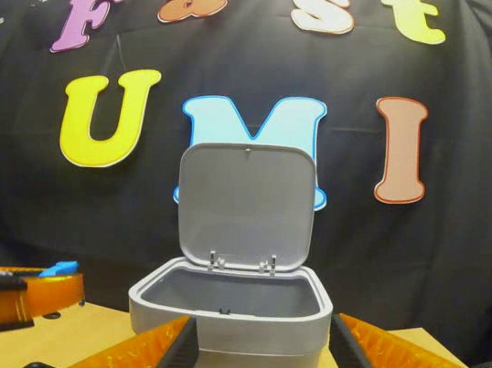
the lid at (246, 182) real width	191 mm
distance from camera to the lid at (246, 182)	396 mm
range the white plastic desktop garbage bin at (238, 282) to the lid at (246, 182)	172 mm
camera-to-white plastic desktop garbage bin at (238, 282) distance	419 mm
